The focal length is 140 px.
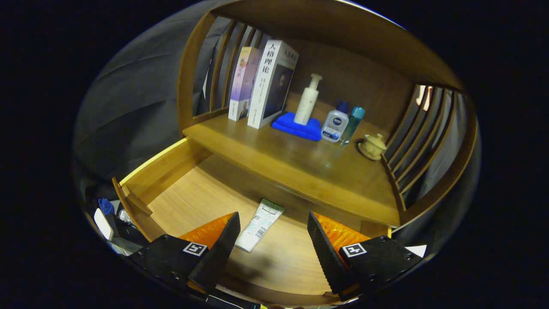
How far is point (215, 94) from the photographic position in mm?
299

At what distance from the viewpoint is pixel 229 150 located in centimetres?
25.2

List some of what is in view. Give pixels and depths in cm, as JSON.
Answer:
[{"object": "white tube", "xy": [260, 224], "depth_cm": 24.7}, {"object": "pulled-out drawer", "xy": [171, 168], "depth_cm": 25.6}]

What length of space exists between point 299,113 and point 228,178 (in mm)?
287

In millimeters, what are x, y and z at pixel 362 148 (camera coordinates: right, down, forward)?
(256, -40, 370)

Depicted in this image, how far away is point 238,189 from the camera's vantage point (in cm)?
32.3

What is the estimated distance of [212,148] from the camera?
247 mm

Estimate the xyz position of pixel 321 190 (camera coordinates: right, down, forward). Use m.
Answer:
(0.071, 0.058, 0.220)

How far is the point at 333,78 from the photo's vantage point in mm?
364

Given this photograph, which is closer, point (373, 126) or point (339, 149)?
point (339, 149)

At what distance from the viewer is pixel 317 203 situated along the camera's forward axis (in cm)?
20.7

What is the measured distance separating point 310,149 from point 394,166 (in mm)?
259

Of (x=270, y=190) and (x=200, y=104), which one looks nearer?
(x=270, y=190)

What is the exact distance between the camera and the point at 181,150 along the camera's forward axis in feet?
0.89

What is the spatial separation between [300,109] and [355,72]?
254 millimetres

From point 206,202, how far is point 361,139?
1.729 feet

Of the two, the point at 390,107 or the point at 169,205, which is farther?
the point at 390,107

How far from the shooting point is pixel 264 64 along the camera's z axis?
23.6 centimetres
